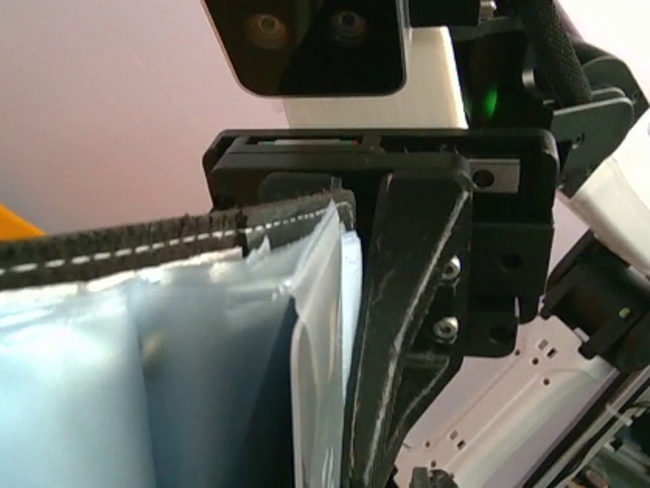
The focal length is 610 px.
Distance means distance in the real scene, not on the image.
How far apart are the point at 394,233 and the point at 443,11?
50mm

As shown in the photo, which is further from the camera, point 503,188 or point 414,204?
point 503,188

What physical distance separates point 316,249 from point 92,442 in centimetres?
4.0

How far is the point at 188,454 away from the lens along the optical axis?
7.3 cm

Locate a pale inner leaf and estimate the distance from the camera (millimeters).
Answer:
[327,415], 97 millimeters

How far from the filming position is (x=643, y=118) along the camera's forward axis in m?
0.30

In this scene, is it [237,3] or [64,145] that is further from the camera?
[64,145]

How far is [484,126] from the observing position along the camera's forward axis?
262 mm

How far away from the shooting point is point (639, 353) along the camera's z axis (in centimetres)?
43.6

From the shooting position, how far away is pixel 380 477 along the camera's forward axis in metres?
0.12

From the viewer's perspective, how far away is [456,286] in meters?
0.16

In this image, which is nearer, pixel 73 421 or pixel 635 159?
pixel 73 421

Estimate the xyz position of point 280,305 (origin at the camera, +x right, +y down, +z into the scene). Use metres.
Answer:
(-0.005, 0.008, 0.075)

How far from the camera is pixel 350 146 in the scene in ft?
0.54

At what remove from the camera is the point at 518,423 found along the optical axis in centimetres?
46.8

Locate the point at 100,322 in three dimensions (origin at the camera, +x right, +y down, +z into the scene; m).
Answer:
(-0.023, 0.008, 0.063)

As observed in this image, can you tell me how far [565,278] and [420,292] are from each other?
1.225 ft

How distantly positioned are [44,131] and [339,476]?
0.82m
